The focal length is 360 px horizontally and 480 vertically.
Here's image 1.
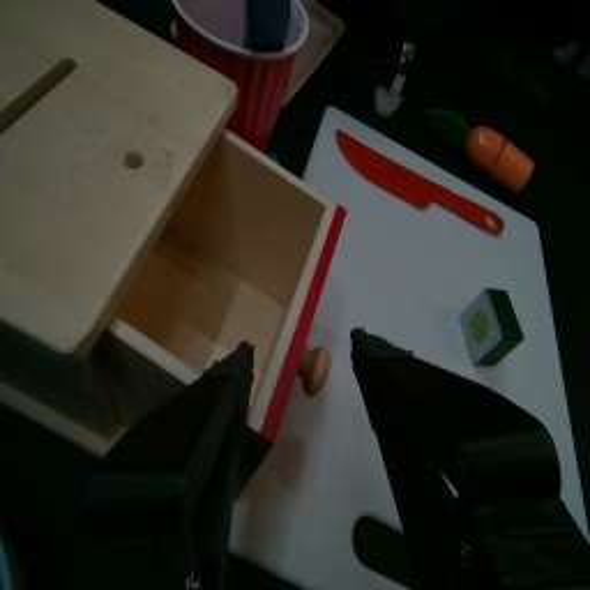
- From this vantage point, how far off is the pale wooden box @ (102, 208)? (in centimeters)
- About 13.5 centimeters.
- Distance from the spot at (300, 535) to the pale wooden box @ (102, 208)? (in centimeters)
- About 16.0 centimeters.
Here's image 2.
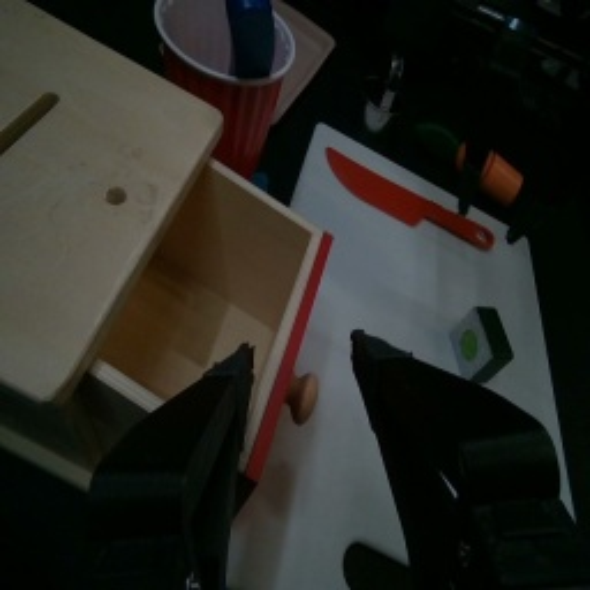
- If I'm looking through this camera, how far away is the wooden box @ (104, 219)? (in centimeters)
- About 14.1 centimeters.
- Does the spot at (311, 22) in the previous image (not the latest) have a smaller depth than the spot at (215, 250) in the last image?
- No.
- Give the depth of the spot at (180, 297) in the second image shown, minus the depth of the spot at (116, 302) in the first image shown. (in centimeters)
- 11.3 centimeters.
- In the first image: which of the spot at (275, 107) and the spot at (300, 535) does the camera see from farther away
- The spot at (275, 107).
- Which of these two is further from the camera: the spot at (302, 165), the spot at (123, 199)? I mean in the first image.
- The spot at (302, 165).
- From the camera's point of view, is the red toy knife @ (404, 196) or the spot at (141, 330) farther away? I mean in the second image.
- The red toy knife @ (404, 196).
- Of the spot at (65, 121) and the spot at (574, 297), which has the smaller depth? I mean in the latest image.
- The spot at (65, 121).
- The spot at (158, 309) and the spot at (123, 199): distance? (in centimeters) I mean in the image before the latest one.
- About 9.3 centimeters.
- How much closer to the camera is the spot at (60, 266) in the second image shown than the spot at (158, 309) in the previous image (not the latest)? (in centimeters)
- 9.5 centimeters.
